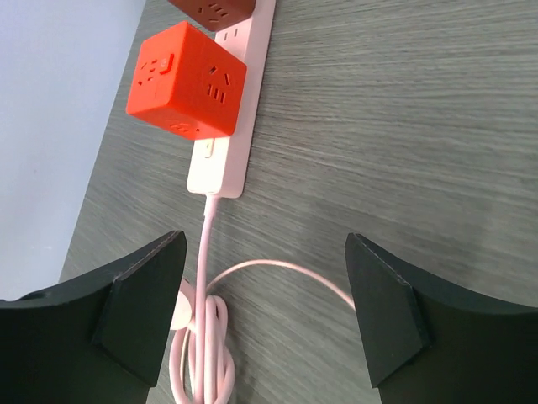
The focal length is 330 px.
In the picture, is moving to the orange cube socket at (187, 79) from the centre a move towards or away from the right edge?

away from

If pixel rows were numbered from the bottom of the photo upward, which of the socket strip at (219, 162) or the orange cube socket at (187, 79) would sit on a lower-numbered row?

the socket strip

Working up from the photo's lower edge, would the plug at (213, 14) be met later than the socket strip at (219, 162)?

yes

